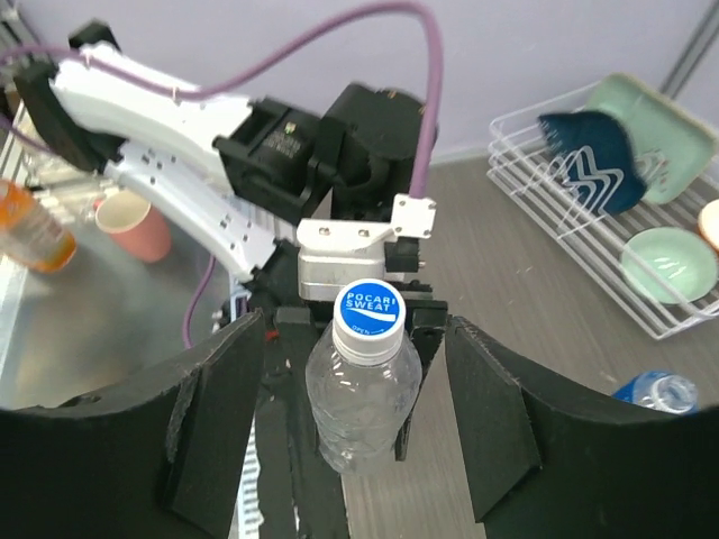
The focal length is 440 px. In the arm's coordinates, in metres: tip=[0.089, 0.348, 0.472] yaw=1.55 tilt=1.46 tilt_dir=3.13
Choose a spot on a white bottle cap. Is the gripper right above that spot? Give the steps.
White bottle cap: pixel (371, 311)
Where the gripper would land: (358, 361)
Error right in the image: about 0.006 m
Error up in the image: about 0.015 m
Image right, in the arm's axes = (cos(yaw), sin(yaw)) = (cos(1.55), sin(1.55)) = (0.021, 1.000)
Image up, in the arm's axes = (-sin(yaw), cos(yaw)) = (-1.000, 0.021)
Move = error right * image right + error up * image up = 0.006 * (0.021, 1.000) + 0.015 * (-1.000, 0.021) = (-0.015, 0.006) m
New position = tip + move = (0.089, 0.348) + (-0.015, 0.006) = (0.074, 0.354) m
Distance to move = sqrt((-0.015)^2 + 0.006^2) = 0.016 m
Lined up (within 0.02 m)? 0.016 < 0.02, so yes
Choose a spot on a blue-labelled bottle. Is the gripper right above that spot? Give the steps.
Blue-labelled bottle: pixel (657, 390)
Where the gripper would land: (358, 361)
Error right in the image: about 0.257 m
Error up in the image: about 0.060 m (measured parallel to the ground, though from here the point appears below the landing spot)
Image right, in the arm's axes = (cos(yaw), sin(yaw)) = (cos(1.55), sin(1.55)) = (0.021, 1.000)
Image up, in the arm's axes = (-sin(yaw), cos(yaw)) = (-1.000, 0.021)
Move = error right * image right + error up * image up = 0.257 * (0.021, 1.000) + 0.060 * (-1.000, 0.021) = (-0.055, 0.258) m
New position = tip + move = (0.089, 0.348) + (-0.055, 0.258) = (0.034, 0.606) m
Distance to move = sqrt((-0.055)^2 + 0.258^2) = 0.264 m
Lined up (within 0.02 m)? 0.264 >= 0.02, so no
